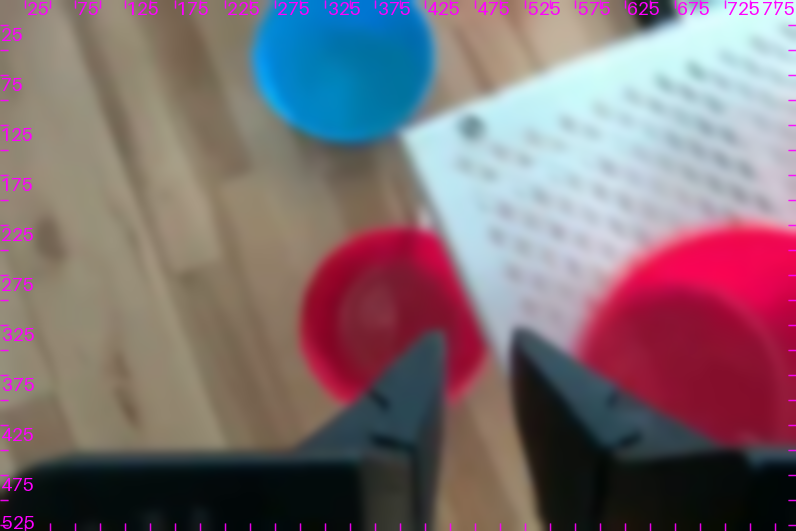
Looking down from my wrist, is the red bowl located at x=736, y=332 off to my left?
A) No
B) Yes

A) No

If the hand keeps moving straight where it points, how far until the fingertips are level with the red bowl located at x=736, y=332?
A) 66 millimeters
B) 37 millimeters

A) 66 millimeters

